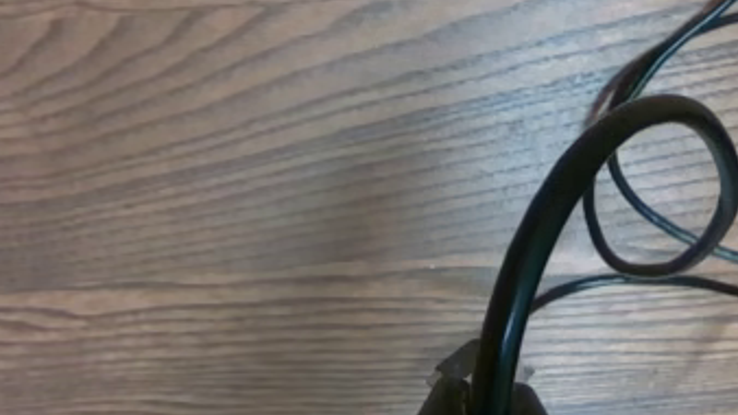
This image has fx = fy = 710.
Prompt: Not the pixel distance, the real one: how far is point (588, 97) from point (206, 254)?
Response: 189 millimetres

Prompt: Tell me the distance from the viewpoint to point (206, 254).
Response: 341 millimetres

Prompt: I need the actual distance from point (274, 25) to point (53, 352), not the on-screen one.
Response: 178 millimetres

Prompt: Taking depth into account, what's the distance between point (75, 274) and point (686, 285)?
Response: 280 millimetres

